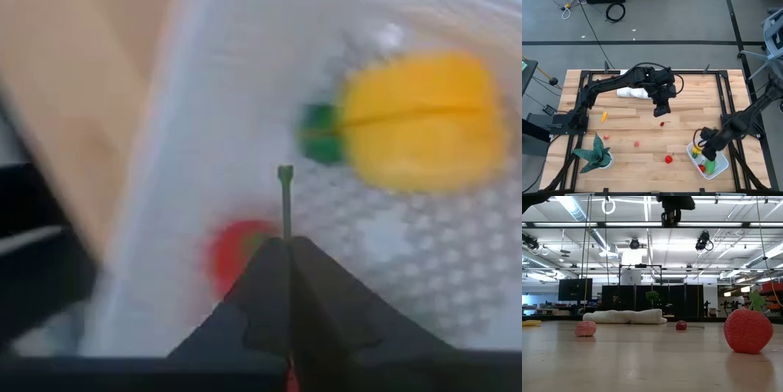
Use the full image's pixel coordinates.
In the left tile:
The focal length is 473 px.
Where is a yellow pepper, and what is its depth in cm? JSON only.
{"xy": [421, 121], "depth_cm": 14.8}
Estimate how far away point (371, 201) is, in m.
0.206
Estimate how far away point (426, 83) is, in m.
0.147
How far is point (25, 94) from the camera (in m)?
0.307
